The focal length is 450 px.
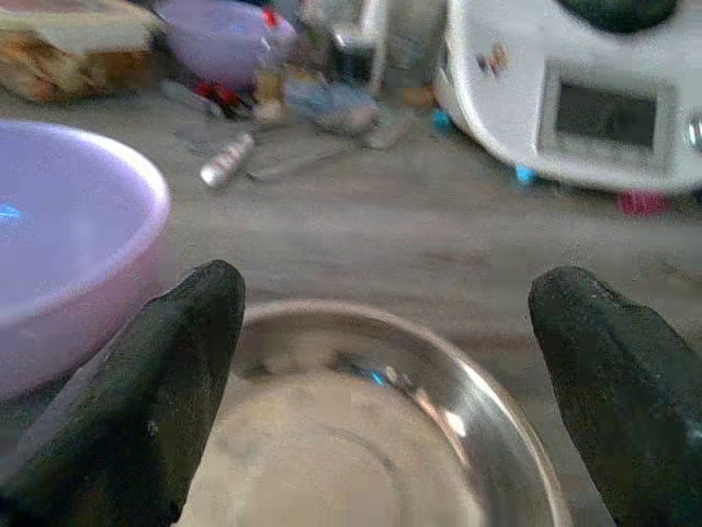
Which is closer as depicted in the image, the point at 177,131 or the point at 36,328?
the point at 36,328

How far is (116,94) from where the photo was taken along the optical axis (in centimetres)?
41.1

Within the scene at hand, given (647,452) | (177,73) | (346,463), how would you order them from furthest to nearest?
(177,73) > (346,463) > (647,452)

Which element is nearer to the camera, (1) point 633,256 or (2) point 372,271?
(2) point 372,271

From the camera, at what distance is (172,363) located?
0.064 m

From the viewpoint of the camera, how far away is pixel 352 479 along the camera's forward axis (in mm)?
159

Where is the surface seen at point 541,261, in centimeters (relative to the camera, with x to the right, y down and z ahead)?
(13.0, 0.3, 30.0)

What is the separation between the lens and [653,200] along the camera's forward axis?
1.290 feet

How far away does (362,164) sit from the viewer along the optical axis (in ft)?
1.243

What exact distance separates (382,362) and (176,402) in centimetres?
13.9

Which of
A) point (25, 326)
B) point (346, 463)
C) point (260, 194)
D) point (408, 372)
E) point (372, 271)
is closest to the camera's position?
point (25, 326)

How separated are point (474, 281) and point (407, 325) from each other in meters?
0.089

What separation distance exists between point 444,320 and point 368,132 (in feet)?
0.830

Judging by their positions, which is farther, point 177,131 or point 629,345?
point 177,131

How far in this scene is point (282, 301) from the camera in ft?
0.750

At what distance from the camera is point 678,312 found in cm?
28.1

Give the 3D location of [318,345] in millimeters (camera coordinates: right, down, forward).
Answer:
(-14, 38, 192)

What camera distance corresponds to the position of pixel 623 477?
0.068 metres

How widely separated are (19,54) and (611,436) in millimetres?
437

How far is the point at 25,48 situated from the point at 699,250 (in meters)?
0.547

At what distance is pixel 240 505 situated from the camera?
144mm

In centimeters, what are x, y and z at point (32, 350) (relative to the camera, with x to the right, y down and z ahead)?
(-10.2, 3.0, 14.2)

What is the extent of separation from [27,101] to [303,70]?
0.274m
